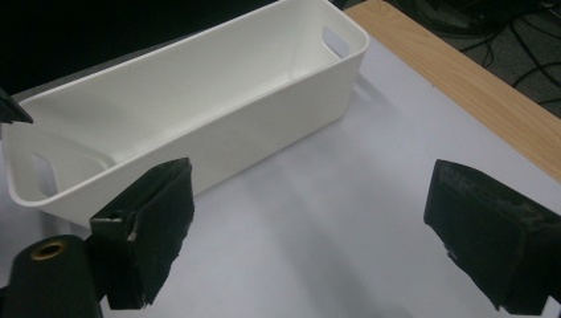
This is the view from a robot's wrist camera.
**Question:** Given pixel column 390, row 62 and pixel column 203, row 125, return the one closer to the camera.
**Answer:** pixel column 203, row 125

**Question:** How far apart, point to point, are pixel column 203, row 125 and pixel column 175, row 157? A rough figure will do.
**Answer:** 0.03 m

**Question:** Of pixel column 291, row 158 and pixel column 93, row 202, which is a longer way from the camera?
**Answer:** pixel column 291, row 158

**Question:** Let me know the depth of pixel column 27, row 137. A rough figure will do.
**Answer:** 0.21 m

